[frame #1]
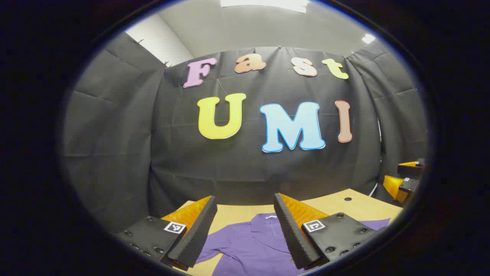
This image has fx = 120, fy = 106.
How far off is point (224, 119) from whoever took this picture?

826 millimetres

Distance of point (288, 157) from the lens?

708 millimetres

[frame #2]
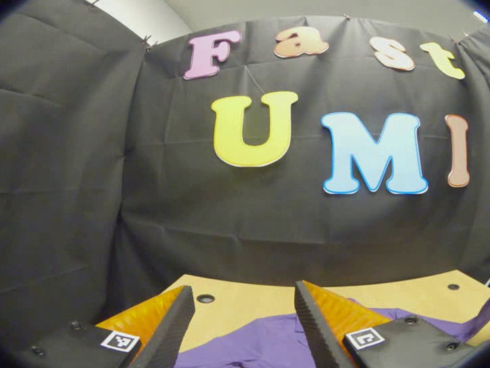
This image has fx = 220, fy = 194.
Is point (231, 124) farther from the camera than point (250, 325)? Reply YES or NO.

YES

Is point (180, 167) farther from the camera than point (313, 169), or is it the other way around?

point (180, 167)

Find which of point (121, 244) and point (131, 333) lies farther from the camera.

point (121, 244)

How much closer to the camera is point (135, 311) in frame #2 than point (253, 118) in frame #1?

686 millimetres

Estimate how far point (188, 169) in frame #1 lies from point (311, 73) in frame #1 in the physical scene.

1270 millimetres

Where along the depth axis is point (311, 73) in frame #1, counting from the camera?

738 millimetres

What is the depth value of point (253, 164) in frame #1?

739 millimetres

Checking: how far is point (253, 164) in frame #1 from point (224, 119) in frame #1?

390 millimetres

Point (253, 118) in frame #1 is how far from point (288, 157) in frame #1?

362 millimetres

